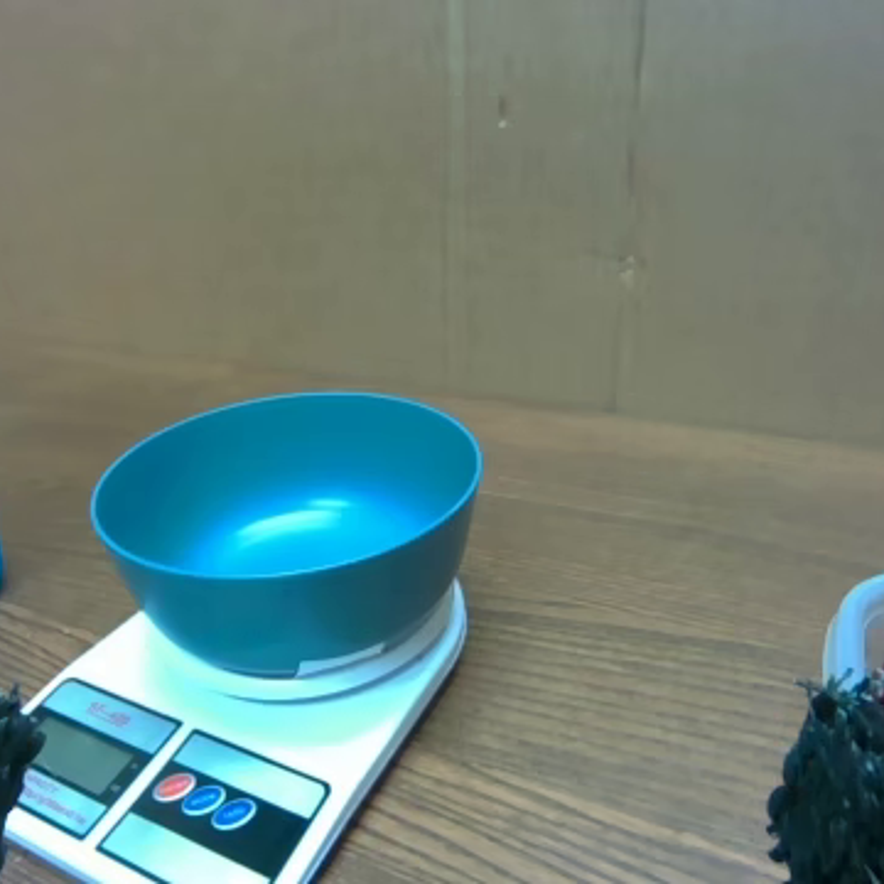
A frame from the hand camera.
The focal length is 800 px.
- How do I get my jaws over to the white scale at pixel (205, 772)? Need all three directions. Use m. Leave out the unit. Positive means left and down and forward.
= 0.080, 0.170, 0.150
- Should the end effector go left or right so it's aligned with the bowl at pixel (281, 514)?
= left
- would 0.54 meters of forward travel leave the gripper short of the bowl at pixel (281, 514)
Answer yes or no.
= no
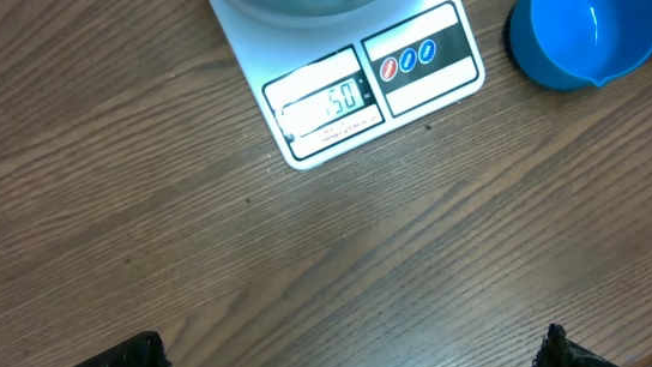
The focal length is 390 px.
- How do I get my jaws over to the white scale at pixel (352, 72)? Need all three directions. Use m. Leave out the unit. Use signs: + is left and down and forward.
= 0.003, -0.044, 0.208
- Should the end effector go left or right so it's aligned with the blue scoop at pixel (585, 41)?
= right
- would 0.1 meters of forward travel leave the gripper short of the blue scoop at pixel (585, 41)
Answer yes or no.
= yes
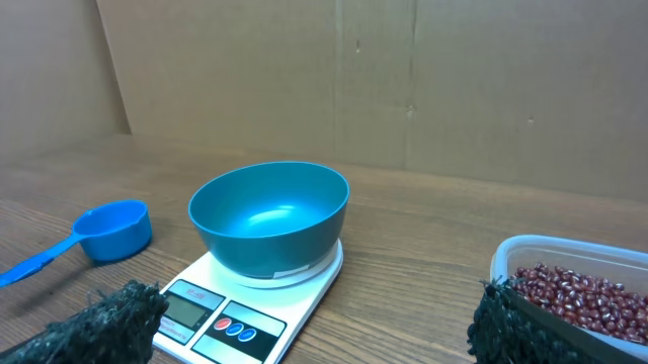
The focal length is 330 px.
- How do I get my jaws over to the white scale at pixel (235, 317)? Need all three directions. Use m. Leave out the unit. Positive means left and down and forward.
= 0.080, 0.170, 0.150
- Should the end effector go left or right so it's aligned with the smaller blue scoop at pixel (125, 236)?
= left
- would 0.15 meters of forward travel leave the gripper short of the bowl at pixel (266, 210)
Answer yes or no.
= yes
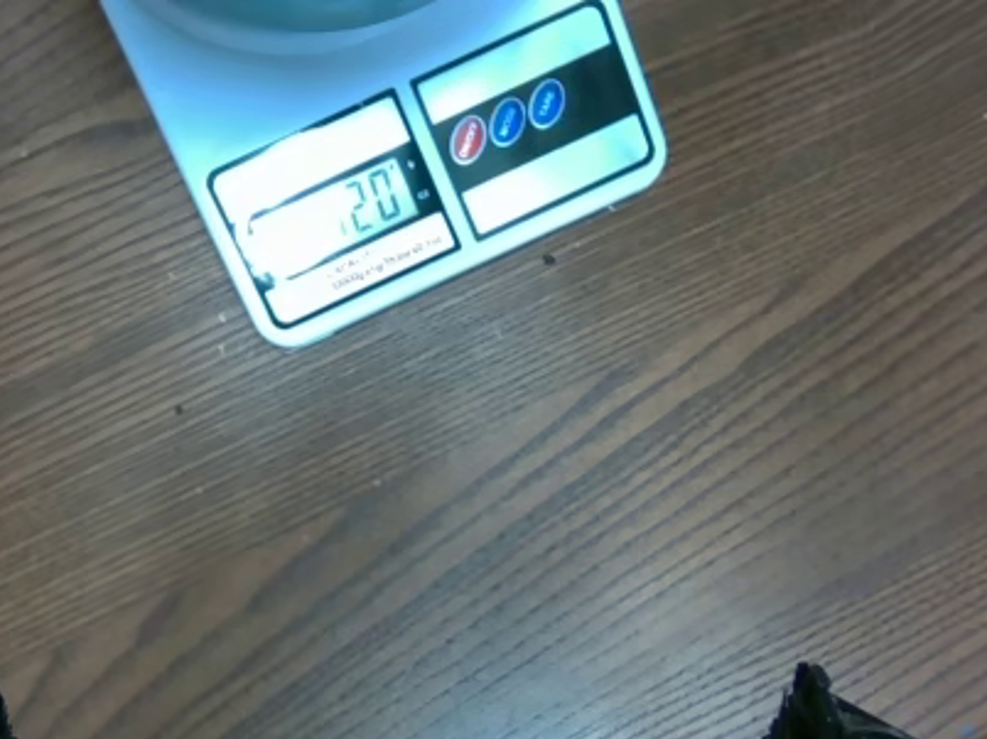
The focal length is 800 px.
- How do I get my jaws over to the white scale at pixel (394, 146)? Need all three directions. Use m. Leave out the unit. Positive means left and down and forward.
= 0.003, -0.045, 0.207
